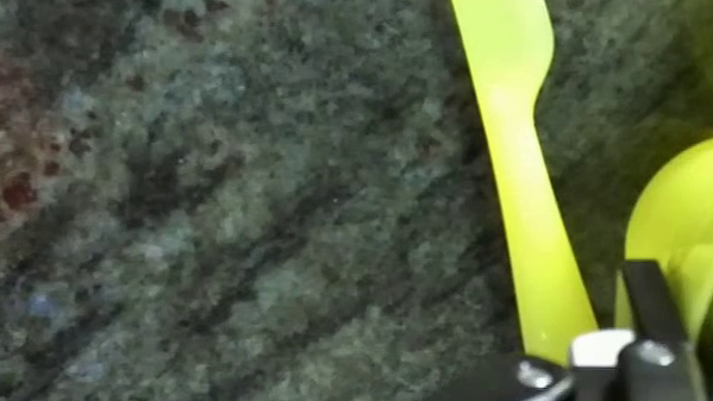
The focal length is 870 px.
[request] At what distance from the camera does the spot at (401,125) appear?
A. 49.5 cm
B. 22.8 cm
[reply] B.
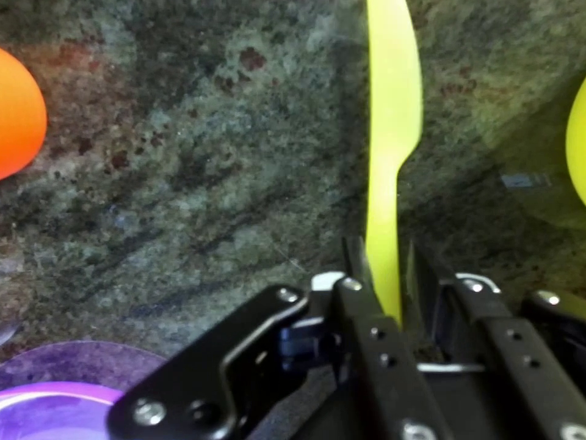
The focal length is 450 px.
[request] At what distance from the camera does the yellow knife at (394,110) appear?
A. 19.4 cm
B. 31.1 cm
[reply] A.
